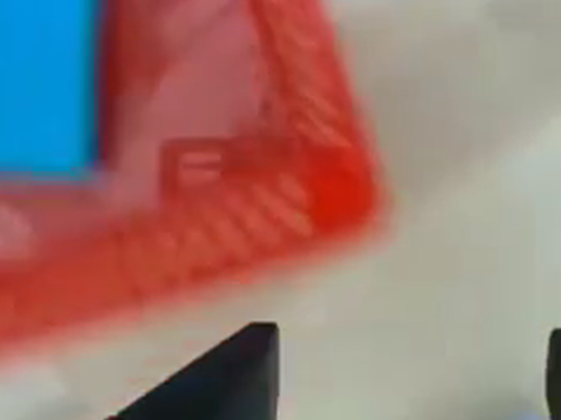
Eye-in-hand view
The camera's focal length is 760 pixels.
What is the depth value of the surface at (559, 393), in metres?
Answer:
0.097 m.
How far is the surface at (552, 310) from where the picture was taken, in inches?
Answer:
8.2 in.
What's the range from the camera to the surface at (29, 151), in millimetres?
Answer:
189 mm.
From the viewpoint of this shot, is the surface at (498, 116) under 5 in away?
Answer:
No.
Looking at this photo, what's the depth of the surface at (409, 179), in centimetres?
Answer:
20.5 cm.
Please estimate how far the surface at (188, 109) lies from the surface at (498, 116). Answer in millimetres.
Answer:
83 mm.
